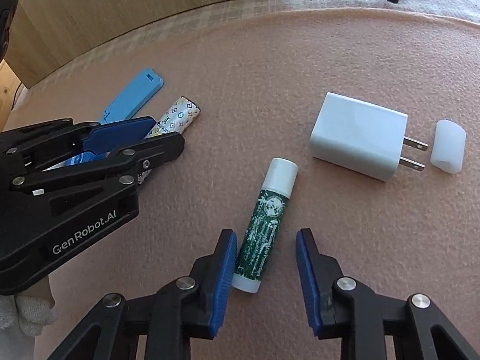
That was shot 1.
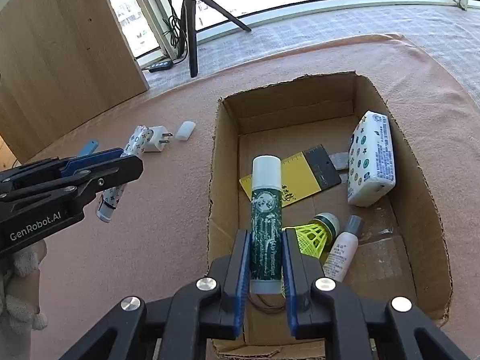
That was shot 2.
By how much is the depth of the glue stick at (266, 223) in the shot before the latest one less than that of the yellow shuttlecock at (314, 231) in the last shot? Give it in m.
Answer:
0.074m
